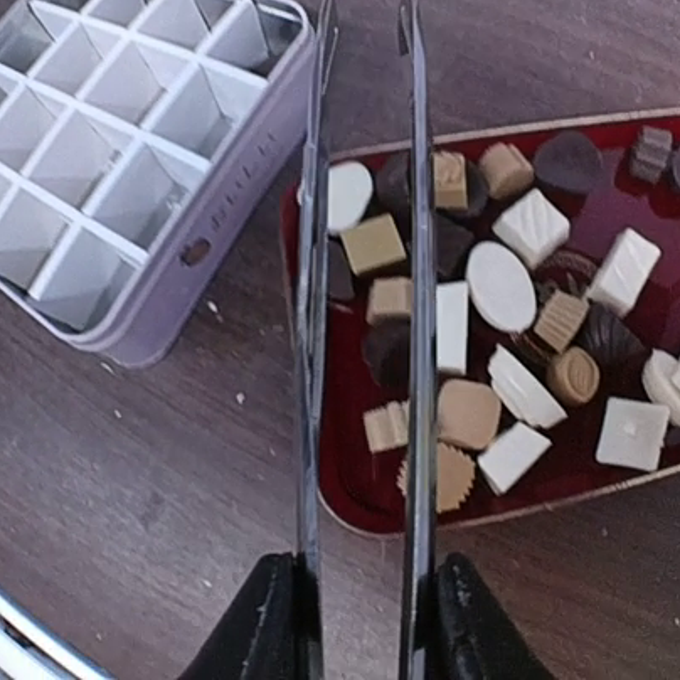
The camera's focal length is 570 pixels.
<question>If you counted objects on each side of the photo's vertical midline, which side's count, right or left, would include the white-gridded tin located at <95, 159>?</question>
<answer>left</answer>
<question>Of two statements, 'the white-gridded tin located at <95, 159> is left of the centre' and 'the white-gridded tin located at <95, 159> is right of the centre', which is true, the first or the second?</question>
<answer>the first</answer>
